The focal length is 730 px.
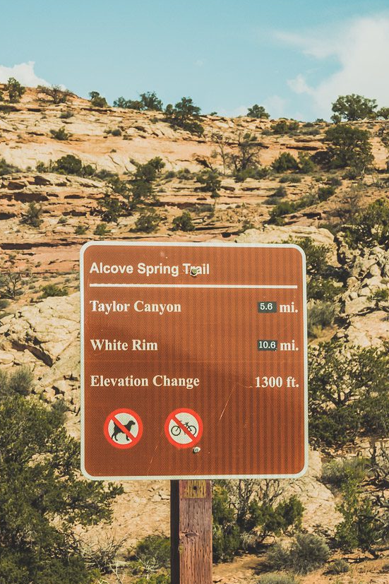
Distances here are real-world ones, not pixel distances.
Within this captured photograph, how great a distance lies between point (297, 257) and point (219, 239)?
25.7m

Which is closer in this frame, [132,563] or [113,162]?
[132,563]

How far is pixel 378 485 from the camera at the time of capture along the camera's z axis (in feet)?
43.1

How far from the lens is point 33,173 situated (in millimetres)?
41631

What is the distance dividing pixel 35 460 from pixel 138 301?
33.0 feet

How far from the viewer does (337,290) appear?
20.7m

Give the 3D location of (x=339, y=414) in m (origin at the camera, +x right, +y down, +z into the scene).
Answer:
(3.01, 2.55, 15.24)

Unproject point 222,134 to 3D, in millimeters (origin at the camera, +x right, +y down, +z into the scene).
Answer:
(2052, -11575, 54334)

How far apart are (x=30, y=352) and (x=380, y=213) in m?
11.6

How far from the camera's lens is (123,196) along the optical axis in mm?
37962

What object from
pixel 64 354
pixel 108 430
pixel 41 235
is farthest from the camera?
pixel 41 235

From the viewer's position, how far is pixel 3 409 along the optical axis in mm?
12068

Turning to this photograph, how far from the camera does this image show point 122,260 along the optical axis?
9.77 feet

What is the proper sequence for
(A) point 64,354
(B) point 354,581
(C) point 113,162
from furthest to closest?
(C) point 113,162 > (A) point 64,354 > (B) point 354,581

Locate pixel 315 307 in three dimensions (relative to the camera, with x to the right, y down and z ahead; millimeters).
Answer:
(3243, 424, 19785)

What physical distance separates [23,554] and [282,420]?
9172 millimetres

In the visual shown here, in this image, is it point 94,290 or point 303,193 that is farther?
point 303,193

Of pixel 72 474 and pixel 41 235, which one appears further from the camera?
pixel 41 235

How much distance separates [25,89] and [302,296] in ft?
197

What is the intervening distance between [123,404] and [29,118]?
5095 cm

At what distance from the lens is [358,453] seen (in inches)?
574

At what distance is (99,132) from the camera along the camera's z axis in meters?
50.9

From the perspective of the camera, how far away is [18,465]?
38.0 feet
